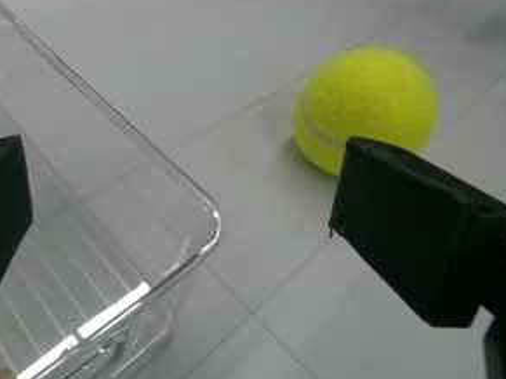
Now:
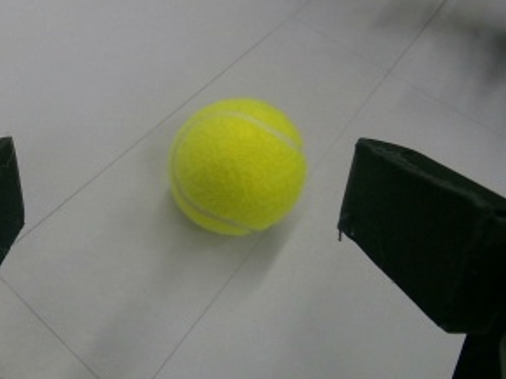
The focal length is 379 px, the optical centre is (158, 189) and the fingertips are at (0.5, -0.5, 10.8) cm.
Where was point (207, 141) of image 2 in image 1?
[345, 74]
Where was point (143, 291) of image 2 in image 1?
[265, 218]
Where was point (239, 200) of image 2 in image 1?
[374, 127]
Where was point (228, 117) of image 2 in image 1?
[366, 55]
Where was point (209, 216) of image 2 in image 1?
[339, 146]
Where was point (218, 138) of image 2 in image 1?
[356, 70]
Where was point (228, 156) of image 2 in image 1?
[368, 85]
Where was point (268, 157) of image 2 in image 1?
[407, 88]
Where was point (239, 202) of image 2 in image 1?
[374, 129]
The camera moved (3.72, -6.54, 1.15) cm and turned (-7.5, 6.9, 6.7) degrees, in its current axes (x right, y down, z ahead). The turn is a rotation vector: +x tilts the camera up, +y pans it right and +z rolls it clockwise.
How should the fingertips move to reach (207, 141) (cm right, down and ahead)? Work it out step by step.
In image 1: (345, 74)
Lens distortion: small
Corrected for the turn = (345, 74) rotated by (7.5, -6.9, -6.7) degrees = (282, 6)
Shift in y = 6 − 141 = -135 px
Pixels from centre = 6 − 189 = -183 px
Depth = (focal length × move down − pixels from centre × move ahead) / shift = (379 × (-6.54) − (-183) × 1.15) / (-135) = (-2478.66 − (-210.45)) / (-135) = -2268.21 / (-135) = 16.8 cm
Right of the camera = (x − centre x) × depth / focal length = (207 − 158) × 16.8 / 379 = 2.2 cm
Down from the camera = (y − centre y) × depth / focal length = (141 − 189) × 16.8 / 379 = -2.1 cm
Offset = (right, down, depth) − fingertips = (2.2, -2.1, 16.8) − (0.5, -0.5, 10.8) = (1.7, -1.6, 6.0) cm
Between the fingers? no
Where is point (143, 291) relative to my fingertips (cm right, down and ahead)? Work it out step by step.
In image 1: (265, 218)
Lens distortion: small
Corrected for the turn = (265, 218) rotated by (7.5, -6.9, -6.7) degrees = (217, 159)
Shift in y = 159 − 291 = -132 px
Pixels from centre = 159 − 189 = -30 px
Depth = (focal length × move down − pixels from centre × move ahead) / shift = (379 × (-6.54) − (-30) × 1.15) / (-132) = (-2478.66 − (-34.5)) / (-132) = -2444.16 / (-132) = 18.5 cm
Right of the camera = (x − centre x) × depth / focal length = (143 − 158) × 18.5 / 379 = -0.7 cm
Down from the camera = (y − centre y) × depth / focal length = (291 − 189) × 18.5 / 379 = 5.0 cm
Offset = (right, down, depth) − fingertips = (-0.7, 5.0, 18.5) − (0.5, -0.5, 10.8) = (-1.2, 5.5, 7.7) cm
Between the fingers? no
